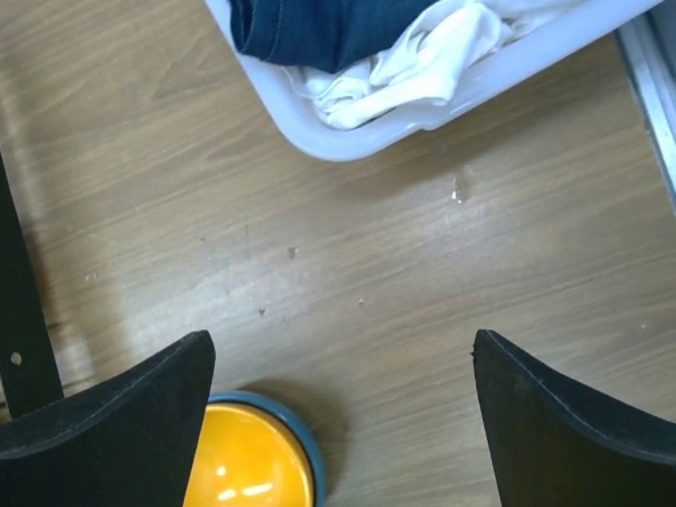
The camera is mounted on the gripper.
I'm wondering how far the surface at (318, 6) is from the surface at (306, 374). In cm, please.
Answer: Around 23.2 cm.
Distance, the surface at (528, 34) to the surface at (294, 98), in cm?
Answer: Around 11.7 cm.
Which is nearer to the camera, would you say: the surface at (306, 374) or the surface at (528, 34)?
Answer: The surface at (528, 34).
Is distance camera to the surface at (318, 6) smaller than 10 cm?
Answer: Nope.
So which is further, the surface at (268, 203) or the surface at (583, 23)?
Answer: The surface at (268, 203).
From the camera, how far is the surface at (294, 98), in cm?
Answer: Around 26.6 cm.
